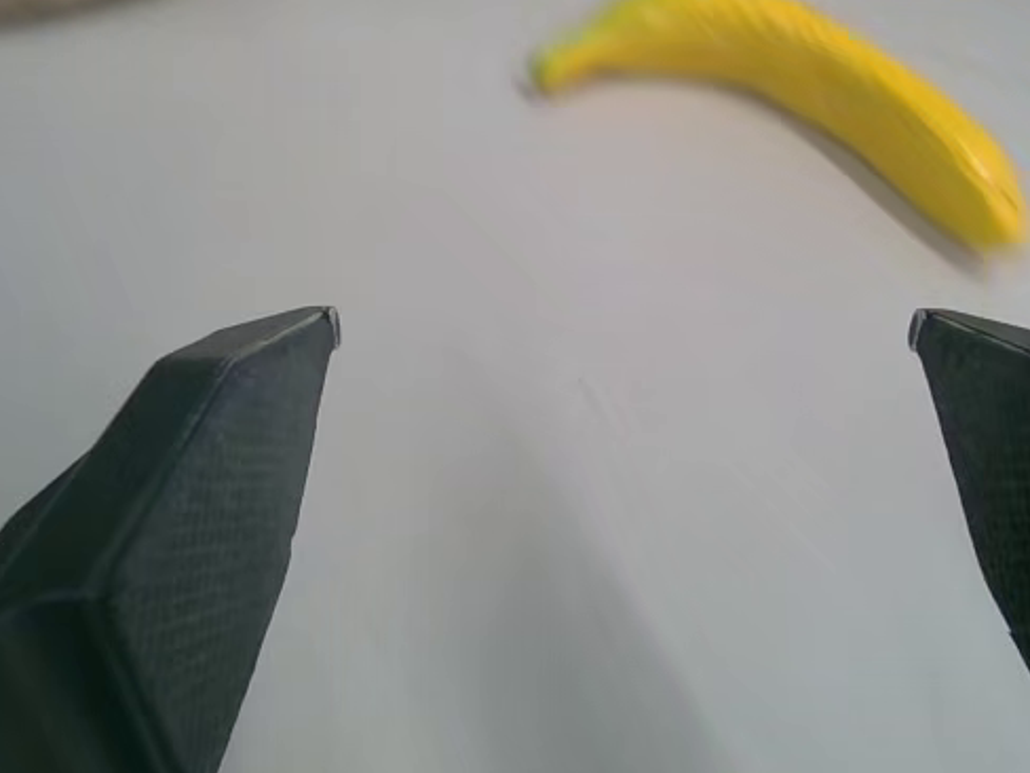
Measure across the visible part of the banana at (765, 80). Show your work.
Actual size ≈ 13.3 cm
Edges: (594, 18), (1011, 169)
Size in the image = sqrt((1011 - 594)^2 + (169 - 18)^2) = 443 px
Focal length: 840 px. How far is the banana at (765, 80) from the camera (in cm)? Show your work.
Depth = focal length * actual size / size in the image = 840 * 13.3 / 443 = 25.2 cm
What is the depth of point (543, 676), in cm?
14.3
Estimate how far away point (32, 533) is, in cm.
5.7
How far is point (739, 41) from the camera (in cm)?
26.6
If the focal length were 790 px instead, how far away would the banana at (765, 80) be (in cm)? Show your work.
Depth = focal length * actual size / size in the image = 790 * 13.3 / 443 = 23.7 cm
